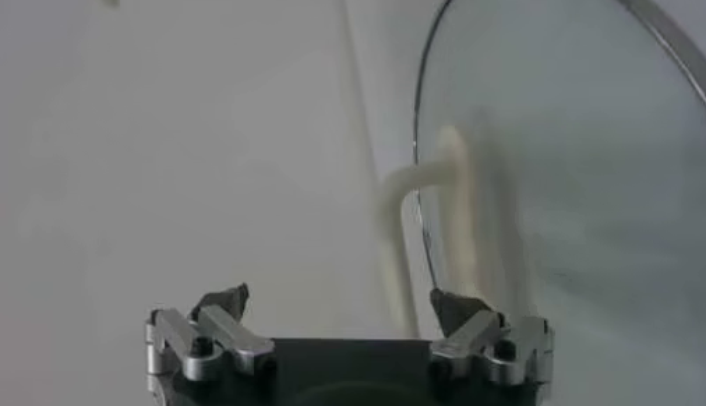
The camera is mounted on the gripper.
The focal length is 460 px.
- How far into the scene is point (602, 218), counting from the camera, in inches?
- Somewhere near 7.0in.
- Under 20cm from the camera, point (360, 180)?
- no
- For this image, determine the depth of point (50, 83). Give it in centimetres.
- Roughly 53.5cm.
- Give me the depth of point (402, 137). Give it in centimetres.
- About 41.2cm.
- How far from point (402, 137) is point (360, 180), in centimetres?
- About 17.0cm apart.
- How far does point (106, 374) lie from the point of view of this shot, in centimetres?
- About 57.0cm.
